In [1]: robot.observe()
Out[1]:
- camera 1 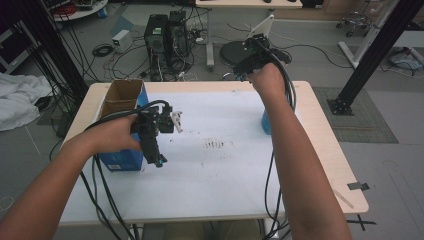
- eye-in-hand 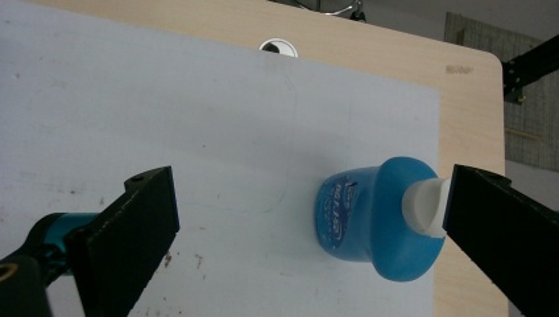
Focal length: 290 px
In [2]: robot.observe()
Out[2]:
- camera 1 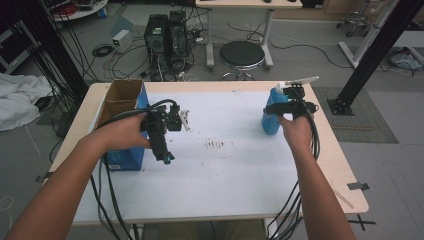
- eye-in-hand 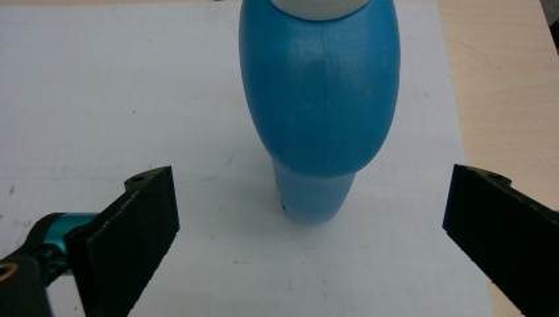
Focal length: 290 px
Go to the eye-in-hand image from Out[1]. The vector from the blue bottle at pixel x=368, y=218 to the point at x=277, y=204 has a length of 16 cm.
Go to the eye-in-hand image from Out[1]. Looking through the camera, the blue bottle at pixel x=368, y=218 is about 19 cm away.
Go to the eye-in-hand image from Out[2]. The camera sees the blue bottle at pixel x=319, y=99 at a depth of 8 cm.
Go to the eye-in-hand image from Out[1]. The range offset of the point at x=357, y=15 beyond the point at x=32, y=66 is 78 cm.
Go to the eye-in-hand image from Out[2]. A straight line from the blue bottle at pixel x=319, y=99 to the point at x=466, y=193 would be 5 cm long.
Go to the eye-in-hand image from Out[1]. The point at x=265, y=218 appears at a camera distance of 33 cm.
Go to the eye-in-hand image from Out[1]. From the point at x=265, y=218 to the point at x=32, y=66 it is 32 cm.
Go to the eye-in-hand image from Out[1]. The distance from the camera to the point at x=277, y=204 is 33 cm.
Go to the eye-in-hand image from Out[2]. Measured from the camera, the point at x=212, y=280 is 22 cm away.
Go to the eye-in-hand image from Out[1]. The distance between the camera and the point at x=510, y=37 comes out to 123 cm.
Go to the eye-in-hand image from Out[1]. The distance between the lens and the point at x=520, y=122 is 117 cm.
